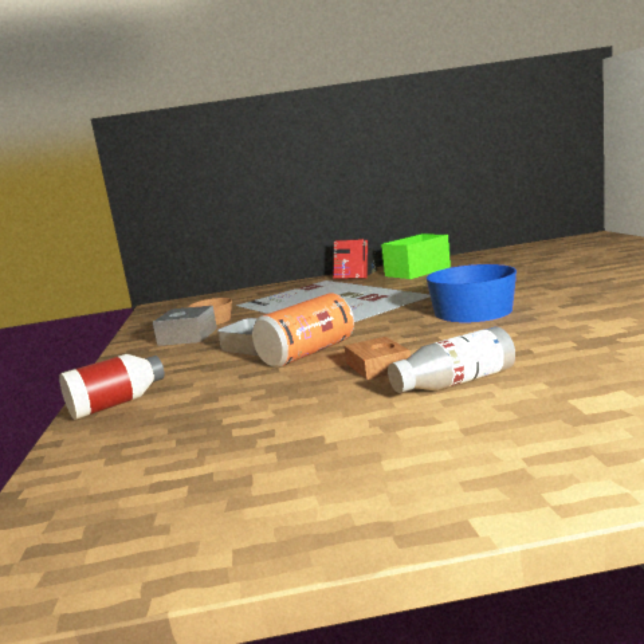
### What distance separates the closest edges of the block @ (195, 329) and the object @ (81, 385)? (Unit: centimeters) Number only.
17

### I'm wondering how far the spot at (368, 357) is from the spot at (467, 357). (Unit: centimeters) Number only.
11

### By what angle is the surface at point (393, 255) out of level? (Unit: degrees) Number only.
90

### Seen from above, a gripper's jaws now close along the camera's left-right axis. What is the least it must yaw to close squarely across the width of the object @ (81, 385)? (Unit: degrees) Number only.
54

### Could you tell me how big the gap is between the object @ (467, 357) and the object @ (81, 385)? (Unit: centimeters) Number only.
27

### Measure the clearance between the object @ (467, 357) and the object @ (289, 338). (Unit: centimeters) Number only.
15

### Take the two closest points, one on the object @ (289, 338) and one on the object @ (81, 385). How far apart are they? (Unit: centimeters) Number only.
12

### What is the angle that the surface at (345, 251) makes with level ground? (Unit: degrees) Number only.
74

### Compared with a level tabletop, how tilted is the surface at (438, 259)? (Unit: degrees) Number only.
90

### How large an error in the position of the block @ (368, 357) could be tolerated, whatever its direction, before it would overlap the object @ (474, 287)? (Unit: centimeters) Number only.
14

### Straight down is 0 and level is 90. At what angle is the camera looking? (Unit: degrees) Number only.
75

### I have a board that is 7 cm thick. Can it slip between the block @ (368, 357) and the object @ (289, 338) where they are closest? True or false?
False.

